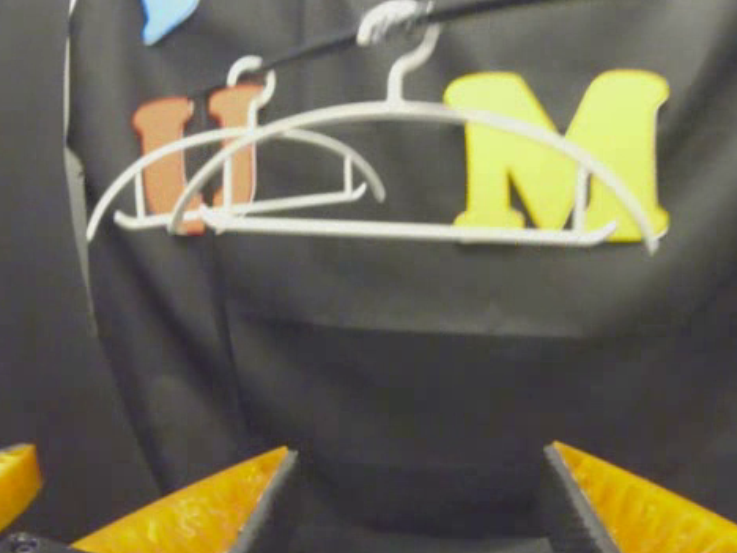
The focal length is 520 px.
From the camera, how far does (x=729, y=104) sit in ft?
1.974

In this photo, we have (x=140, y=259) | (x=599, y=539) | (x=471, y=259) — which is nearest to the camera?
(x=599, y=539)

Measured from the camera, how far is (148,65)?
79.2cm

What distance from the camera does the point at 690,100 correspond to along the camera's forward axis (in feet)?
2.025

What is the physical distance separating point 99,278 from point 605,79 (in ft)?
3.290

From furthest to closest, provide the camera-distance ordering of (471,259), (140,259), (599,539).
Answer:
(140,259) > (471,259) > (599,539)

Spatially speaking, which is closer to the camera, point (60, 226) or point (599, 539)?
point (599, 539)

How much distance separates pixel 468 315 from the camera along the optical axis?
0.803m

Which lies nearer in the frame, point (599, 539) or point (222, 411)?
point (599, 539)

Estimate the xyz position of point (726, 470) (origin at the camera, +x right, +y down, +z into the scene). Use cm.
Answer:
(71.7, 46.4, 76.2)

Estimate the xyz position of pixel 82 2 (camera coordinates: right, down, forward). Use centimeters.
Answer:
(-61.1, -62.5, 76.2)

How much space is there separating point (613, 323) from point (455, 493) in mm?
498

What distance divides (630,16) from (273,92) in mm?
604

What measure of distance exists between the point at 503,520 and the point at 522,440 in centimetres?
25.8

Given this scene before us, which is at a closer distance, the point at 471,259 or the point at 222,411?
the point at 471,259

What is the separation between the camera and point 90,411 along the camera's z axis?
1.012 m

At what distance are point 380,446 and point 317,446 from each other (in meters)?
0.125

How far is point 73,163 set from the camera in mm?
861

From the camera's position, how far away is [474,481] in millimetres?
899

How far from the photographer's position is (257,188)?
0.829 metres

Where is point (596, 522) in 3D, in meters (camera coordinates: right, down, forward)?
(0.053, 0.068, 0.098)

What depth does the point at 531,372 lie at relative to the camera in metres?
0.805

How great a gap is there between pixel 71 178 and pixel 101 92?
0.203m
